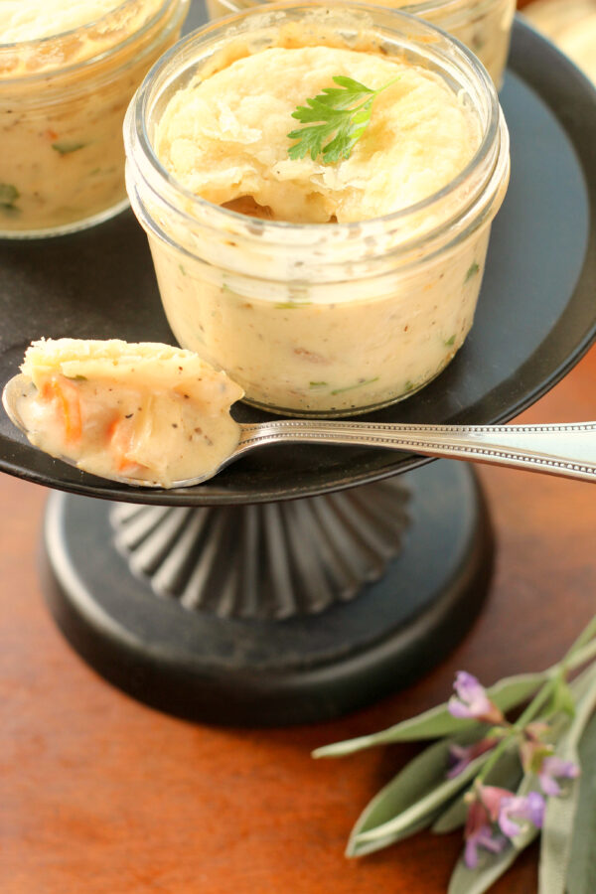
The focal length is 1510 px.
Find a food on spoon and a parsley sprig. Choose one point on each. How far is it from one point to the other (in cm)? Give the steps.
Food on spoon: pixel (129, 408), depth ~ 34.2 cm
Parsley sprig: pixel (334, 120), depth ~ 35.1 cm
Offset across the image ~ 8.2 cm
Depth offset = 35.1 - 34.2 = 0.9 cm
Straight-line distance = sqrt(offset across the image**2 + depth offset**2) = sqrt(8.2**2 + 0.9**2) = 8.2 cm
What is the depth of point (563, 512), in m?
0.51
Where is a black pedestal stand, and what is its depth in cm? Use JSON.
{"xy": [270, 596], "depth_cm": 47.7}
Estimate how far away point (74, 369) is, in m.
0.33
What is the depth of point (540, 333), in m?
0.37
